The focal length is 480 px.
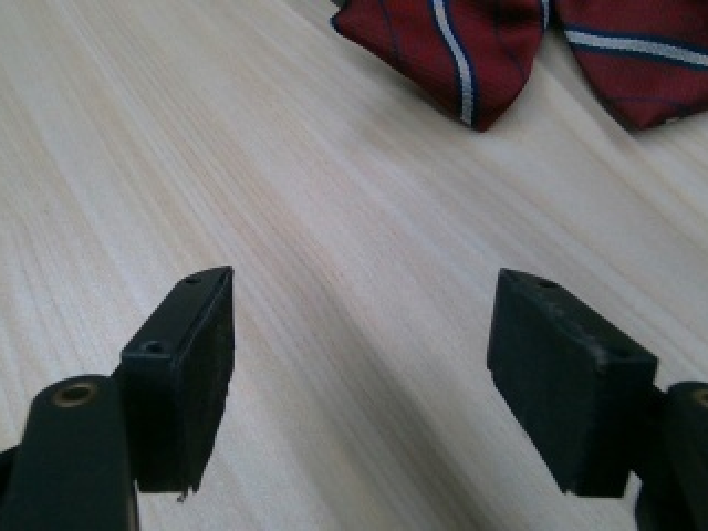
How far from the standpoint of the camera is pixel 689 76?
15.7 centimetres

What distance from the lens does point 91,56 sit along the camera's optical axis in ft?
0.619

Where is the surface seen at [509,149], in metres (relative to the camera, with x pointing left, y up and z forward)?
(-0.050, 0.038, 0.161)

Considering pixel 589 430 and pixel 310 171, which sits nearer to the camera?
pixel 589 430

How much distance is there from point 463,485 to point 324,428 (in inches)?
1.52

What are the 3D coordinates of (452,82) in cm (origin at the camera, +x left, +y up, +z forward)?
(-3.0, 5.7, 15.1)

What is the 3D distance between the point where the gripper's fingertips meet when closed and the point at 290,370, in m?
0.039

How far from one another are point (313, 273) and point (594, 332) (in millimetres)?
90

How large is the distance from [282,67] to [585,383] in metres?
0.154

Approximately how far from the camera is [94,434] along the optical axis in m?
0.055

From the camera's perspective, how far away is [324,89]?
0.573ft

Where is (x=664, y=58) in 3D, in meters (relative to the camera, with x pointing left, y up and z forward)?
(-0.097, 0.065, 0.158)

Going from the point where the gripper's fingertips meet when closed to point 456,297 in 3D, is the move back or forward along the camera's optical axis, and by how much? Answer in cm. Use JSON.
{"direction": "forward", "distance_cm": 3.1}

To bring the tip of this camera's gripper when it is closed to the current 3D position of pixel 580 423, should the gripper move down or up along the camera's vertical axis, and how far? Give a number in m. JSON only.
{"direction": "down", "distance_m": 0.017}

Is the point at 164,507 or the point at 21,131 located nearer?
the point at 164,507

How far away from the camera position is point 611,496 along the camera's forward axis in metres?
0.074

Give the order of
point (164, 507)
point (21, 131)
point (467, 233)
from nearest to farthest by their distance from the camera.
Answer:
point (164, 507) < point (467, 233) < point (21, 131)

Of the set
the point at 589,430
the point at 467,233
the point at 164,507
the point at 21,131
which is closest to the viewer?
the point at 589,430

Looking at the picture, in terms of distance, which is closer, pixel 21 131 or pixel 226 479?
pixel 226 479

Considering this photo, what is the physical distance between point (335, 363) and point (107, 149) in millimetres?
116

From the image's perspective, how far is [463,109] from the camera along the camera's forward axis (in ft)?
0.514

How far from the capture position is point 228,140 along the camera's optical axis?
16.9cm

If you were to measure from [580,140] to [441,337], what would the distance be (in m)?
0.080

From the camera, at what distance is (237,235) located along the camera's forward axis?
0.155 m

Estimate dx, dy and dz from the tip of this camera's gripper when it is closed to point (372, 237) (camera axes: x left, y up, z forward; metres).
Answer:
(-0.006, 0.015, 0.039)

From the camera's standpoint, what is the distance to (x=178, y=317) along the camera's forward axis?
7.5 cm

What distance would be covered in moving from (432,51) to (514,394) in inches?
4.20
